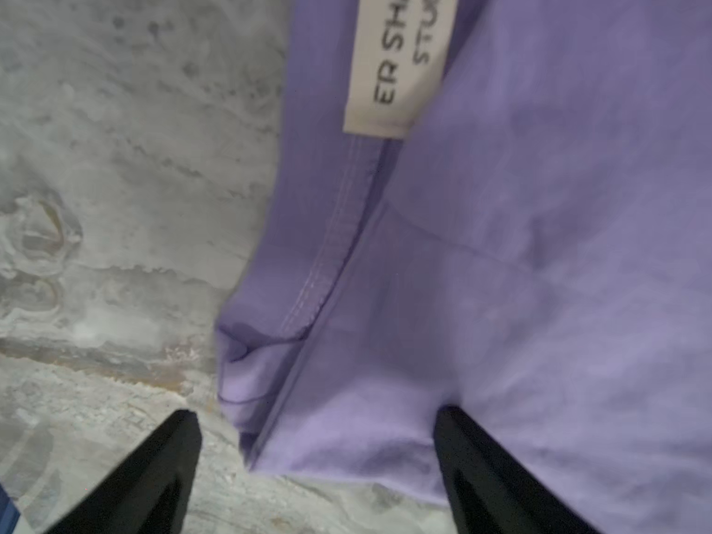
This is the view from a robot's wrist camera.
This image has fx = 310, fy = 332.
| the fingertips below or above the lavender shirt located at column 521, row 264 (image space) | below |
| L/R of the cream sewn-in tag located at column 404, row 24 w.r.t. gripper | right |
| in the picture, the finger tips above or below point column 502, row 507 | above |
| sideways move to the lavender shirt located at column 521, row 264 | right: 2 inches |
